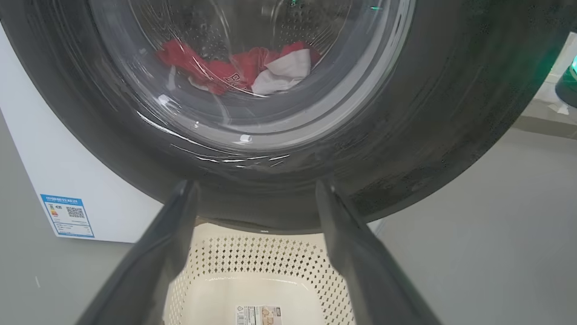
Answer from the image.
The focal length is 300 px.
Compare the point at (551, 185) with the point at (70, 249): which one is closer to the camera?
the point at (70, 249)
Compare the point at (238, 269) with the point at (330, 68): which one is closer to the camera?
the point at (330, 68)
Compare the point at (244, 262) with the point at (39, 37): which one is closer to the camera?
the point at (39, 37)
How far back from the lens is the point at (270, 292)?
0.526 meters
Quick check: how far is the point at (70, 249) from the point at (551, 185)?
1.314 meters
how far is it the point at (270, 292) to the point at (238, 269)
0.067 meters
